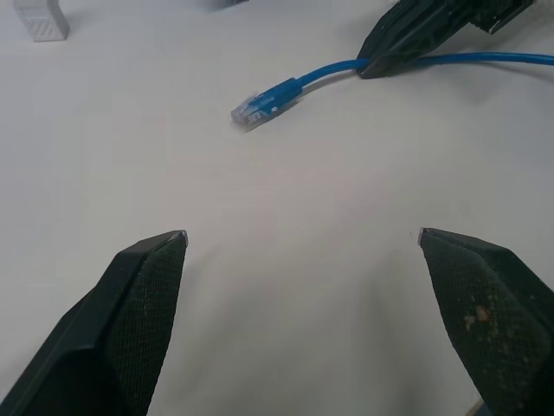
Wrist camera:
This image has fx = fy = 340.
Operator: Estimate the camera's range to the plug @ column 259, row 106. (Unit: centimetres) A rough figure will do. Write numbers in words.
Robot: Eighteen centimetres
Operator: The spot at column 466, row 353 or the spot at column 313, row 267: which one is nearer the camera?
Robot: The spot at column 466, row 353
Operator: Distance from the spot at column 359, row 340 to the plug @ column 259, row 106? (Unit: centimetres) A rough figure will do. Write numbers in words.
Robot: Twelve centimetres
